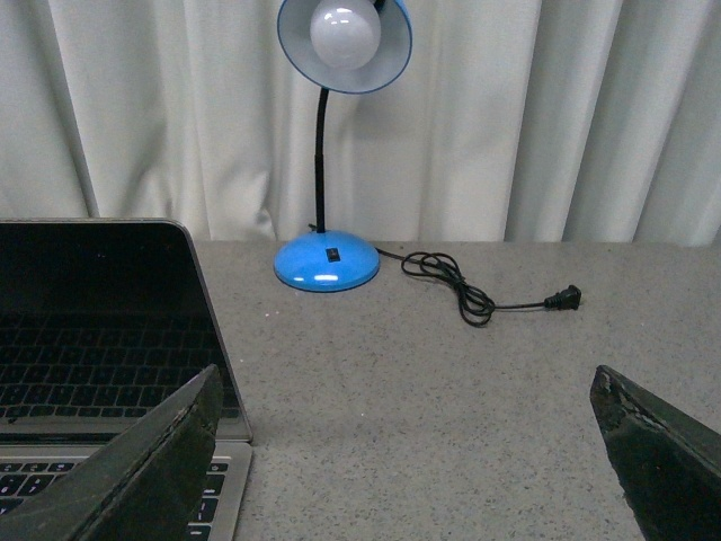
Work out how far the blue desk lamp @ [327, 265] is from the camera's viewpoint. Roughly is fine. Answer: 0.55 metres
Work out how far the point at [646, 299] is from the camera's viewpoint. Roughly is fine. Answer: 0.54 metres
Work out how far the point at [397, 310] is from the camera's viewpoint. Roughly is fine. Answer: 0.51 metres
Work out how far the point at [439, 411] is from the camera's viewpoint. Roughly is fine. Answer: 0.38 metres
